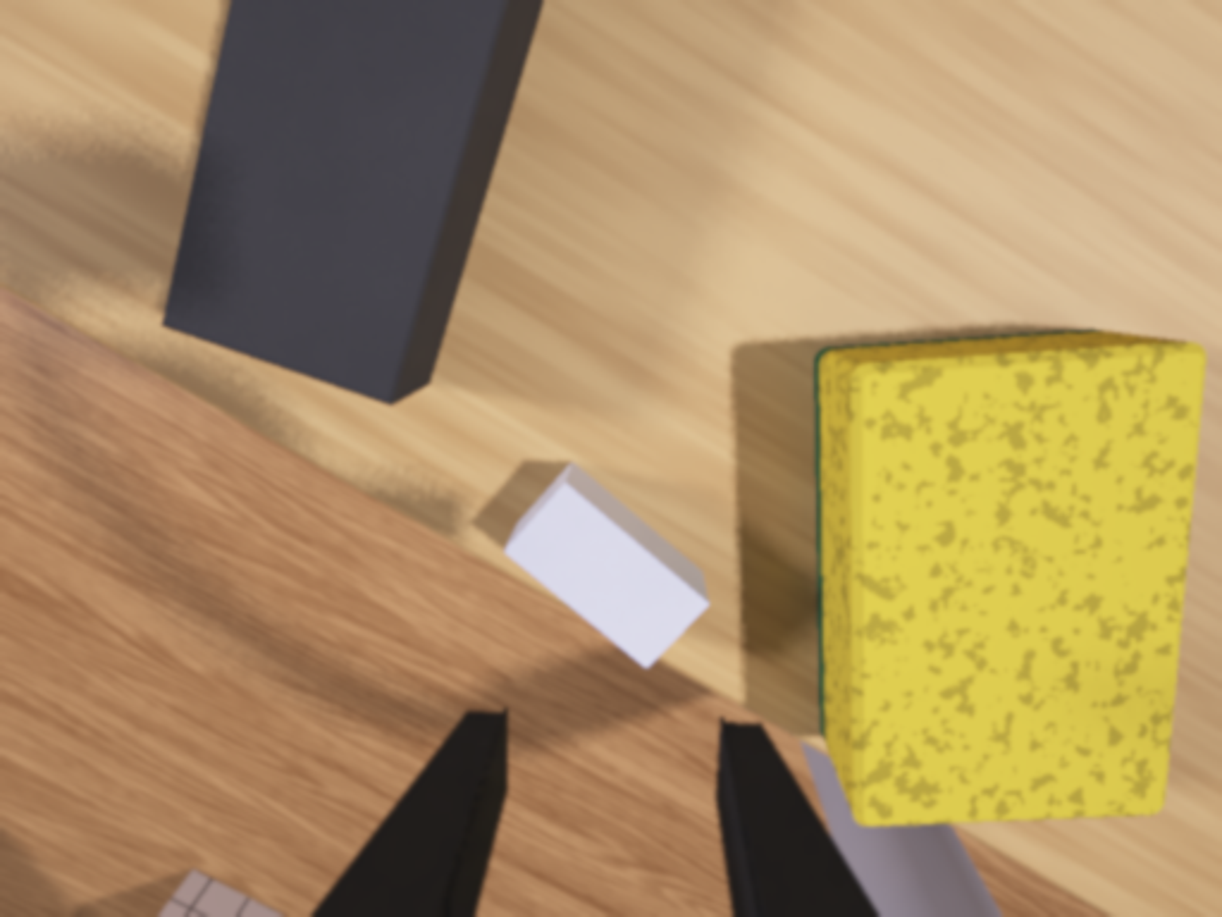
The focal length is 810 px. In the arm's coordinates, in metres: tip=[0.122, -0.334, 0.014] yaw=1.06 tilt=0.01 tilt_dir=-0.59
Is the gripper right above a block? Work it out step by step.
Block: pixel (609, 564)
Where the gripper would land: (624, 548)
Offset right in the picture ≈ -0.003 m
Offset up in the picture ≈ -0.004 m
Picture right, in the arm's axes = (cos(yaw), sin(yaw)) = (cos(1.06), sin(1.06)) = (0.489, 0.872)
Picture up, in the arm's axes = (-sin(yaw), cos(yaw)) = (-0.872, 0.489)
Move = offset right × picture right + offset up × picture up = -0.003 × (0.489, 0.872) + (-0.004) × (-0.872, 0.489) = (0.002, -0.005) m
Target = tip + move = (0.122, -0.334) + (0.002, -0.005) = (0.124, -0.339) m
Distance to move = √(0.002² + (-0.005)²) = 0.005 m
Lined up (within 0.02 m)? 0.005 < 0.02, so yes
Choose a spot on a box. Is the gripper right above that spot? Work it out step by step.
Box: pixel (344, 182)
Where the gripper would land: (624, 548)
Offset right in the picture ≈ -0.060 m
Offset up in the picture ≈ 0.080 m
Picture right, in the arm's axes = (cos(yaw), sin(yaw)) = (cos(1.06), sin(1.06)) = (0.489, 0.872)
Picture up, in the arm's axes = (-sin(yaw), cos(yaw)) = (-0.872, 0.489)
Move = offset right × picture right + offset up × picture up = -0.060 × (0.489, 0.872) + 0.080 × (-0.872, 0.489) = (-0.099, -0.013) m
Target = tip + move = (0.122, -0.334) + (-0.099, -0.013) = (0.023, -0.347) m
Distance to move = √((-0.099)² + (-0.013)²) = 0.100 m
Lined up (within 0.02 m)? 0.100 ≥ 0.02, so no
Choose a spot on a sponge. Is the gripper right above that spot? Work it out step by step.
Sponge: pixel (1003, 571)
Where the gripper would land: (624, 548)
Offset right in the picture ≈ 0.082 m
Offset up in the picture ≈ 0.003 m
Picture right, in the arm's axes = (cos(yaw), sin(yaw)) = (cos(1.06), sin(1.06)) = (0.489, 0.872)
Picture up, in the arm's axes = (-sin(yaw), cos(yaw)) = (-0.872, 0.489)
Move = offset right × picture right + offset up × picture up = 0.082 × (0.489, 0.872) + 0.003 × (-0.872, 0.489) = (0.037, 0.073) m
Target = tip + move = (0.122, -0.334) + (0.037, 0.073) = (0.159, -0.261) m
Distance to move = √(0.037² + 0.073²) = 0.082 m
Lined up (within 0.02 m)? 0.082 ≥ 0.02, so no
